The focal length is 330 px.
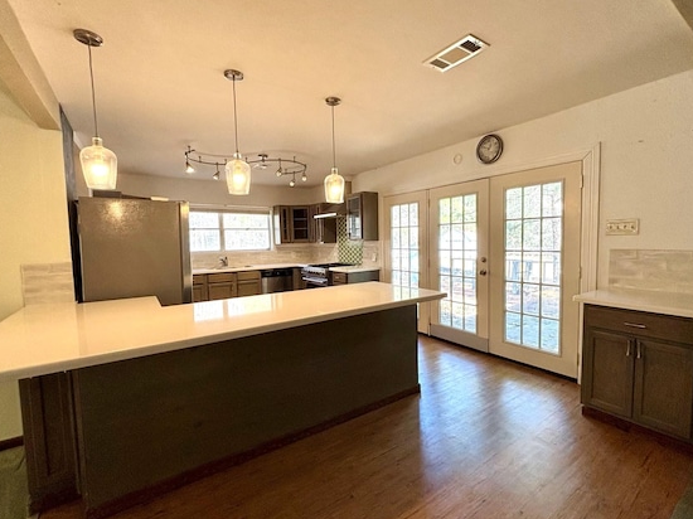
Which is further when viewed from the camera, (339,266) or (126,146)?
(339,266)

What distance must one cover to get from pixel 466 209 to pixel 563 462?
2.49m

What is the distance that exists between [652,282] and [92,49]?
385 cm

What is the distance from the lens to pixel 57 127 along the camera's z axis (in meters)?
2.34

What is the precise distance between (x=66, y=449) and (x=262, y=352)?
1046 mm

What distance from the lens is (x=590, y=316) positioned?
89.5 inches

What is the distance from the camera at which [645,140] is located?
237 cm

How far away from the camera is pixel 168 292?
279 cm

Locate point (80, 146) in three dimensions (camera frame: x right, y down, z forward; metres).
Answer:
(-2.71, -1.15, 3.49)

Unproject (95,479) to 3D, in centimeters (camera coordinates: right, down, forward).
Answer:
(-117, 103, 159)

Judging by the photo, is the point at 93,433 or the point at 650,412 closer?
the point at 93,433

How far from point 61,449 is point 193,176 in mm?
4323

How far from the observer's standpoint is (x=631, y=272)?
2.48 meters

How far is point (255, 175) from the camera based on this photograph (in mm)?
5240

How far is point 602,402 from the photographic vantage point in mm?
2233

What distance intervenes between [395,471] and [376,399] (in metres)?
0.70

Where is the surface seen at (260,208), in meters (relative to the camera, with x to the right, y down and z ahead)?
(-1.54, -0.92, 6.06)

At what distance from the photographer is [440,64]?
2010 millimetres

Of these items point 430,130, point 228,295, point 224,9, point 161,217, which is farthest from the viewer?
point 228,295

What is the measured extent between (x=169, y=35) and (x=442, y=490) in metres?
2.70

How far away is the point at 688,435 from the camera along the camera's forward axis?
1.87m

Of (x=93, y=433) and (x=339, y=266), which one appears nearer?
(x=93, y=433)

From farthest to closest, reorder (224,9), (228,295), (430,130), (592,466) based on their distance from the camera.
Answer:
(228,295) → (430,130) → (592,466) → (224,9)
